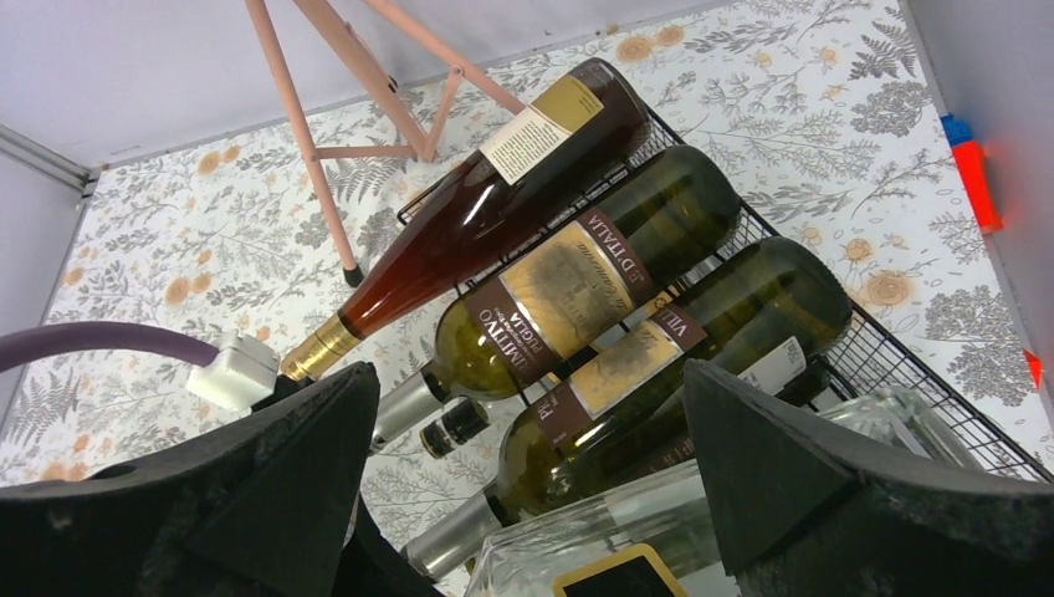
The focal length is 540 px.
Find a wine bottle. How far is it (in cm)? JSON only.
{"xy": [579, 129], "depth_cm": 35.4}
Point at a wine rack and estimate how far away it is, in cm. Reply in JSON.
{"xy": [873, 361], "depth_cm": 40.8}
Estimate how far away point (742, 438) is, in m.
0.107
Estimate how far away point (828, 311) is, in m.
0.278
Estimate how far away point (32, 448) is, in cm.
67.3
